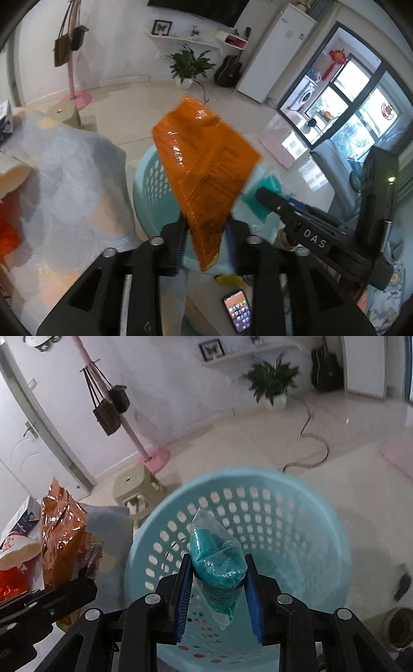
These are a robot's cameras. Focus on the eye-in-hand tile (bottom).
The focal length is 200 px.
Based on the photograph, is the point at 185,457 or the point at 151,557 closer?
the point at 151,557

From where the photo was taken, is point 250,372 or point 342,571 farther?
point 250,372

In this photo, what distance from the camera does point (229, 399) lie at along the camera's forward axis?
1.637 metres

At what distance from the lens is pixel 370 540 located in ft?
1.175

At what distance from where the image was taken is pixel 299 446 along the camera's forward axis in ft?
3.962

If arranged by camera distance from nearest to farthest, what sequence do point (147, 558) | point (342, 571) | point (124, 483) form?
point (342, 571), point (147, 558), point (124, 483)

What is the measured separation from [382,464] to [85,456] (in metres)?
2.114

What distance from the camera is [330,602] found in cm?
14.5

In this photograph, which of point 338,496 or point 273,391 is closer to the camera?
point 338,496

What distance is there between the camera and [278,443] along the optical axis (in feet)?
4.236

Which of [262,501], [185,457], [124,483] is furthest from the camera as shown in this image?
[185,457]

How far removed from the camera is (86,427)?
4.753ft

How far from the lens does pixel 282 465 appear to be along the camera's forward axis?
45.64 inches

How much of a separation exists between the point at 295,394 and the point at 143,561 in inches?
82.65

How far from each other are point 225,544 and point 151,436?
5.893 ft

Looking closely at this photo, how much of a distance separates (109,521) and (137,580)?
0.322 feet

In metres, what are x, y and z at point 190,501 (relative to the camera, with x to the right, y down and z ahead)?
(-0.025, -0.004, 0.303)

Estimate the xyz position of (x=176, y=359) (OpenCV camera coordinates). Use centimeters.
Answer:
(-25.8, -114.2, 129.3)

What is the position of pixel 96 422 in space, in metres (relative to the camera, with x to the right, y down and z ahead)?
(-0.954, -0.704, 1.451)

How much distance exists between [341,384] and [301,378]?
0.491 m

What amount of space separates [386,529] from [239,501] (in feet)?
1.342

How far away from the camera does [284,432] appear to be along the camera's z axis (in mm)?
1350

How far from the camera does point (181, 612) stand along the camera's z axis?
8.0 cm
